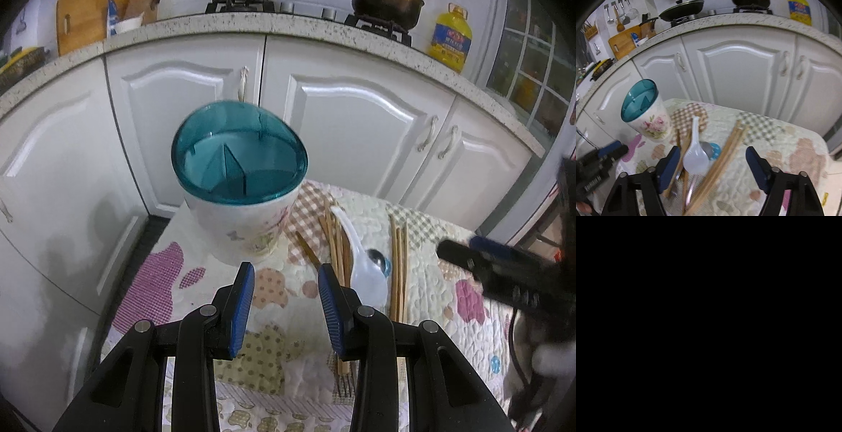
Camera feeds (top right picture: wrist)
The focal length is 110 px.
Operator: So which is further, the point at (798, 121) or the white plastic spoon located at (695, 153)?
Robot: The point at (798, 121).
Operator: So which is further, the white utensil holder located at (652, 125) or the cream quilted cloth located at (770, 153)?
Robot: The white utensil holder.
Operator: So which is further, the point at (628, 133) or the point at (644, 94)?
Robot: The point at (628, 133).
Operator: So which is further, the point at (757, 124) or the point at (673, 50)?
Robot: The point at (673, 50).
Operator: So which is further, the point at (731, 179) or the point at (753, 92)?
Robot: The point at (753, 92).
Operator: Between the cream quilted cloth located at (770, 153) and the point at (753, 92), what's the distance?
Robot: About 33.1 centimeters.
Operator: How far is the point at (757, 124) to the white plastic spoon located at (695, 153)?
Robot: About 16.0 centimeters.
